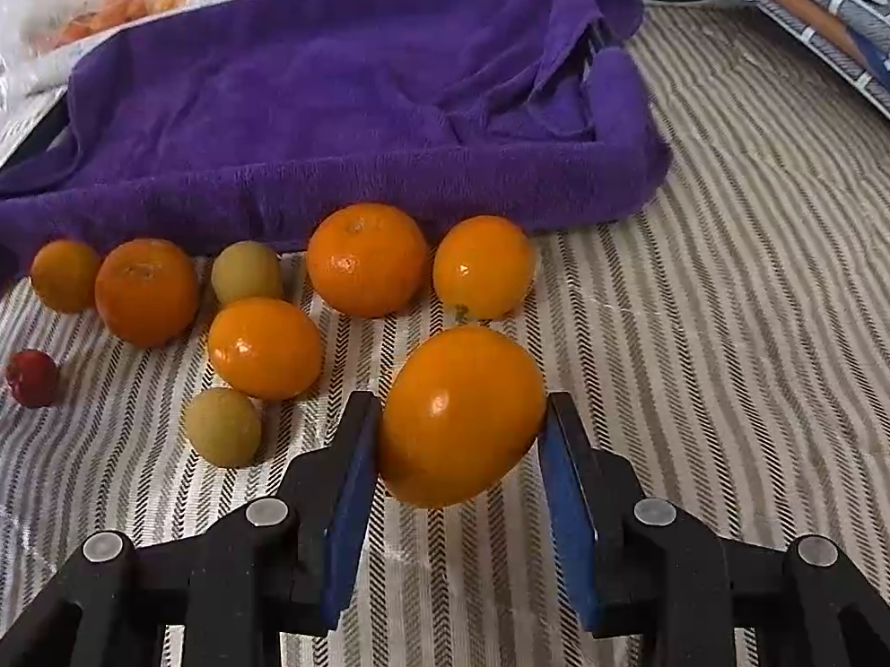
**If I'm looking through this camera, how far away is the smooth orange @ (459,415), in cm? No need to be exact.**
Approximately 10 cm

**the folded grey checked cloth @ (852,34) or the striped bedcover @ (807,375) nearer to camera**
The striped bedcover

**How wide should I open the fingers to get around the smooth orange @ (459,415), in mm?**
Approximately 29 mm

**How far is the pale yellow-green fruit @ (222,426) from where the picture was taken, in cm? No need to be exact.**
Approximately 14 cm

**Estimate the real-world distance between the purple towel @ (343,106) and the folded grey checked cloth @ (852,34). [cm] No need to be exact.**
Approximately 28 cm

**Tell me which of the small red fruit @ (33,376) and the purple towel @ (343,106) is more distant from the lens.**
The purple towel

